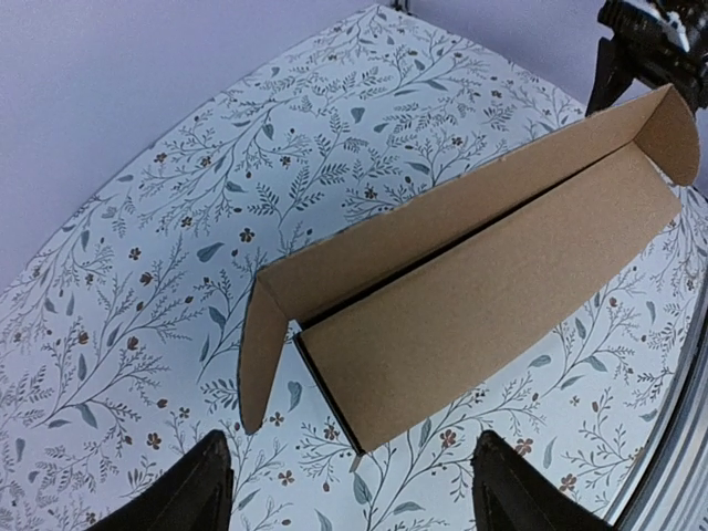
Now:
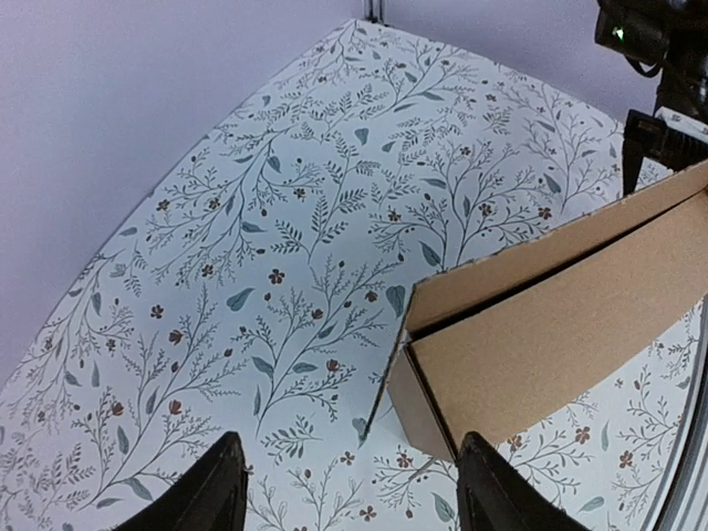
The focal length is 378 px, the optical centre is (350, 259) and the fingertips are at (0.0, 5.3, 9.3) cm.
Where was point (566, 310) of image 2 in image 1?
[470, 284]
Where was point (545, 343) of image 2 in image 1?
[448, 321]
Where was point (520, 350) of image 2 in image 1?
[419, 331]
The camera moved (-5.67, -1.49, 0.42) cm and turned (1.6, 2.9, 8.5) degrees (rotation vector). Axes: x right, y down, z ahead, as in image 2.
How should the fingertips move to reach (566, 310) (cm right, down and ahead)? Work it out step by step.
In image 1: (470, 284)
Lens distortion: too large to triangulate
Depth by eye ≈ 16.3 cm
Right of the camera ≈ 10.6 cm
Down from the camera ≈ 2.5 cm
Offset = (right, down, depth) − fingertips = (10.6, 2.5, 16.3) − (0.0, 5.3, 9.3) = (10.6, -2.8, 7.0) cm
Between the fingers? no
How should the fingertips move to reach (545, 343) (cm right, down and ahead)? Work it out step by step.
In image 1: (448, 321)
Lens distortion: too large to triangulate
Depth by eye ≈ 16.0 cm
Right of the camera ≈ 9.2 cm
Down from the camera ≈ 4.0 cm
Offset = (right, down, depth) − fingertips = (9.2, 4.0, 16.0) − (0.0, 5.3, 9.3) = (9.2, -1.3, 6.7) cm
Between the fingers? no
